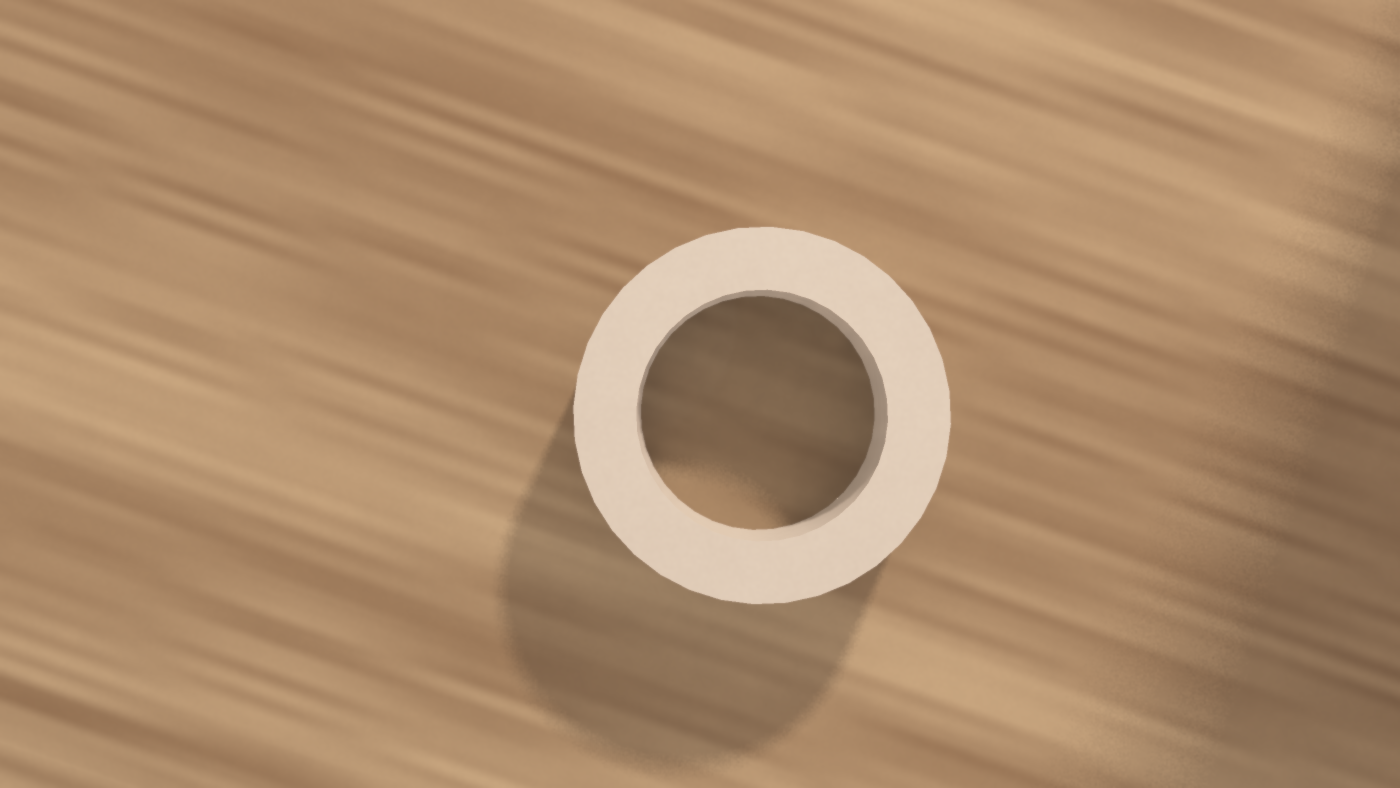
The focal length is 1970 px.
> How far is the point at (774, 287) from me, looking through this camera in inches? Number only.
9.8
> What's the distance from my viewpoint to the point at (46, 364) in inches? Number only.
10.6
> Give an estimate of the distance between the point at (861, 340) and the point at (635, 330). Measure in inches. Number only.
1.1
> Compute the depth of the point at (628, 305) in camera coordinates. Measure in inches. Number only.
9.8
> Distance of the point at (861, 340) from the lens in inches? Number only.
9.9
> Need depth of the point at (810, 333) from the camera. Measure in inches. Number only.
10.6
